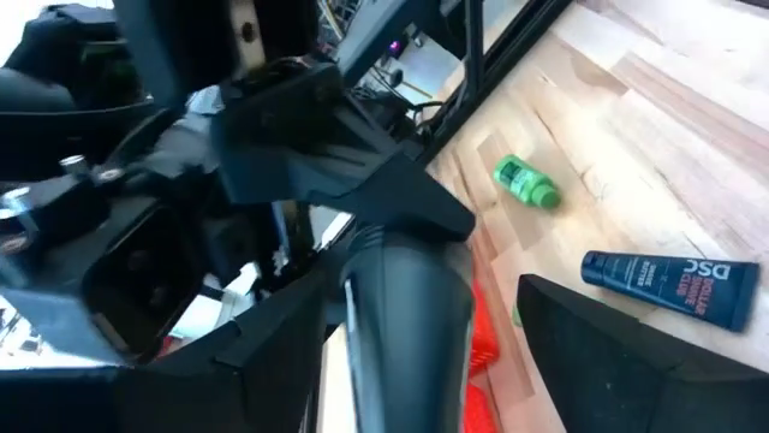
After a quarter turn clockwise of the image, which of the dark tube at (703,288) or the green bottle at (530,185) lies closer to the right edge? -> The green bottle
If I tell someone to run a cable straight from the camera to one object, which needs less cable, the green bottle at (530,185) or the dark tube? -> The dark tube
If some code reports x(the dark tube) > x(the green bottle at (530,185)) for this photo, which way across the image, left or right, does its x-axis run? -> Right
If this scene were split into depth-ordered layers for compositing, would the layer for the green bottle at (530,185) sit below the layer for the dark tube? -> Yes
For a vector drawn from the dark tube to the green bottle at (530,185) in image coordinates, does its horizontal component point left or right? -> Left
